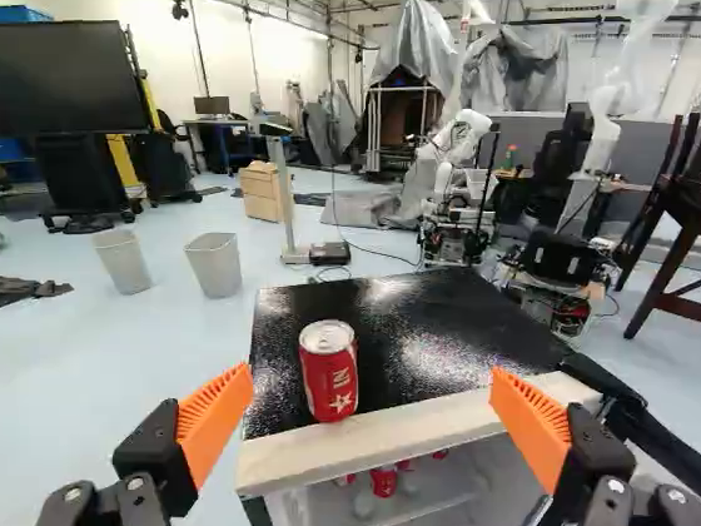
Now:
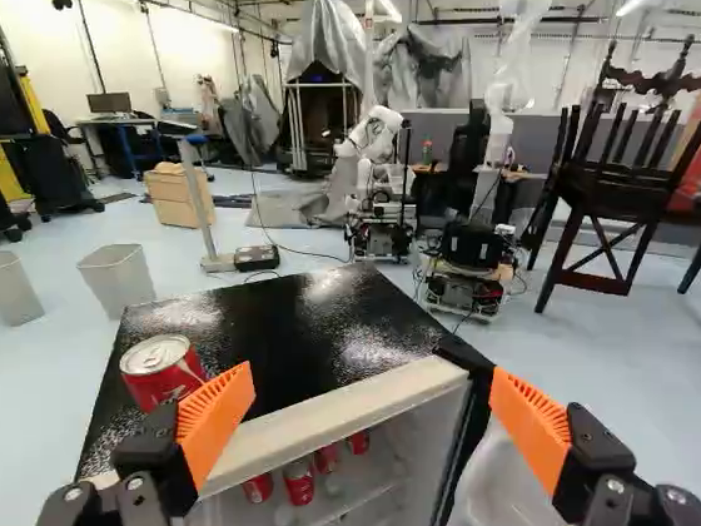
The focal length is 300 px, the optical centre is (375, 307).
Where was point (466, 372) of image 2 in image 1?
[597, 394]
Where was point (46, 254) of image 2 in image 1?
[154, 236]
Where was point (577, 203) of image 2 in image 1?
[689, 221]
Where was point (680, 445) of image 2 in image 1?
out of view
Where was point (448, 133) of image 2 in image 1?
[537, 138]
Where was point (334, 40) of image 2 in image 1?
[421, 44]
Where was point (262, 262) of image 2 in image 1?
[334, 258]
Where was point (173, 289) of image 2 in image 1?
[256, 277]
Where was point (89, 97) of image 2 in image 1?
[195, 99]
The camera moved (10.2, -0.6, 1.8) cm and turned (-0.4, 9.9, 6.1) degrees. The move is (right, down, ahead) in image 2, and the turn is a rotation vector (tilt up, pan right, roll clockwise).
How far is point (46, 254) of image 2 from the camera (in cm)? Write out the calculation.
In image 1: (154, 236)
Lens distortion: too large to triangulate
Estimated depth: about 262.6 cm
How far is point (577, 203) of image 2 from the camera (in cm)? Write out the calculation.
In image 1: (689, 221)
Lens distortion: too large to triangulate
Estimated depth: about 167.8 cm
